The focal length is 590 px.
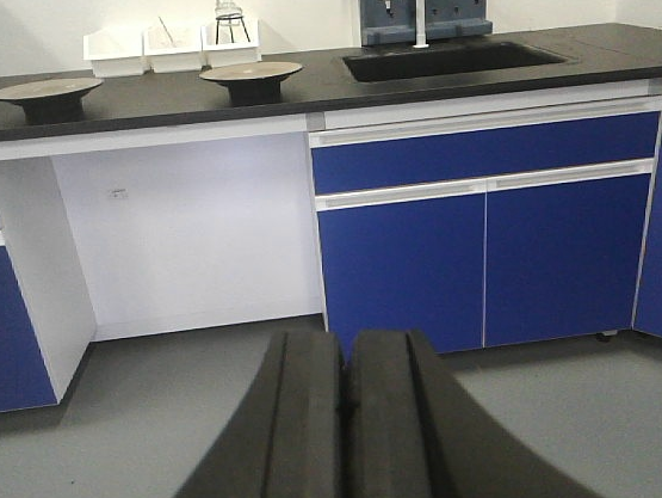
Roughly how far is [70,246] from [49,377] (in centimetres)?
36.8

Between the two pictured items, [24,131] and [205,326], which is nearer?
[24,131]

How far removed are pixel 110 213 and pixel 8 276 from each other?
1.219 ft

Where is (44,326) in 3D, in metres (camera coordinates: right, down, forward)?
(-0.680, 0.183, 1.456)

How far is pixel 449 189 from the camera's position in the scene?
1323 mm

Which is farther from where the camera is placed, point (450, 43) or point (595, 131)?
point (450, 43)

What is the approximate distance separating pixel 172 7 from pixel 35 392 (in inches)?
44.75

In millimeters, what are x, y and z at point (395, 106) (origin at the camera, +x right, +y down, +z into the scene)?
(135, -297, 1225)

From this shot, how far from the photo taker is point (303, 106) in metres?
1.197

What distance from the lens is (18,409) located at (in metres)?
1.484

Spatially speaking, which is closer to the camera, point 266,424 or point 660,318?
point 266,424

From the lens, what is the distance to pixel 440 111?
1.237m

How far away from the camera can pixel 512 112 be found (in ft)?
4.132

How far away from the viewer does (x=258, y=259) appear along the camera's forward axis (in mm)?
1753

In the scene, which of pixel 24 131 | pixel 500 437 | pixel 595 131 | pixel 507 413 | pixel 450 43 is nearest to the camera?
pixel 500 437

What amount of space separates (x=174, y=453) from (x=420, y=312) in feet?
2.153

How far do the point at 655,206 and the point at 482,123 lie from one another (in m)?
0.477

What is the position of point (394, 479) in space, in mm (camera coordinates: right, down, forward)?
(8, 30, 80)

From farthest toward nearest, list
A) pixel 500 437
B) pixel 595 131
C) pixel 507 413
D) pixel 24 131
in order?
pixel 507 413, pixel 595 131, pixel 24 131, pixel 500 437

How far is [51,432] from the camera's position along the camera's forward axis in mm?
1508

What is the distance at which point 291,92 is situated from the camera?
128.5cm

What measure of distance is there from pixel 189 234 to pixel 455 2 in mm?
1075

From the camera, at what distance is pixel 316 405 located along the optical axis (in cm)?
9.2
